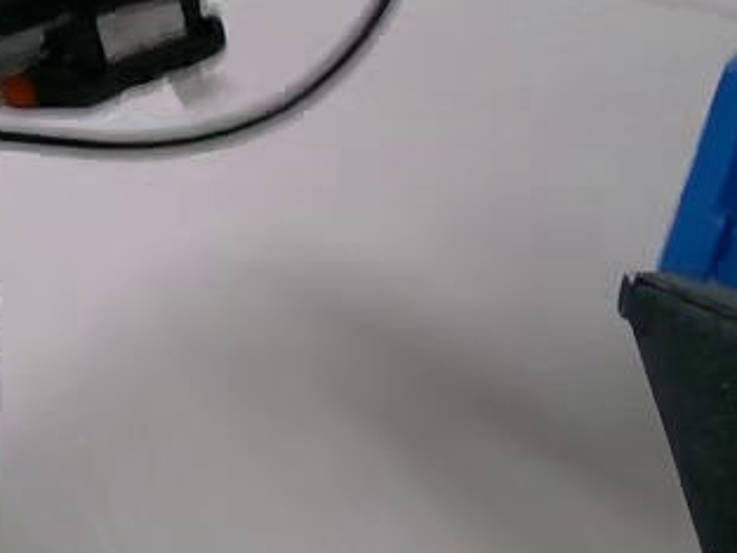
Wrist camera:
Question: The spot at pixel x=366, y=441 vs the spot at pixel x=719, y=391: is the first one nearer the camera? (yes/no)
Answer: no

Question: Give me the range from the camera to the spot at pixel x=733, y=215.
Answer: 238 millimeters

Question: So how far away from us is the spot at pixel x=655, y=384 in this picture?
Answer: 104 millimeters

Question: I want to know how far the spot at pixel x=382, y=464 is from the camera.
Answer: 298 millimeters

Question: Estimate how far from the lens the spot at pixel x=24, y=67 is.
Answer: 159 millimeters

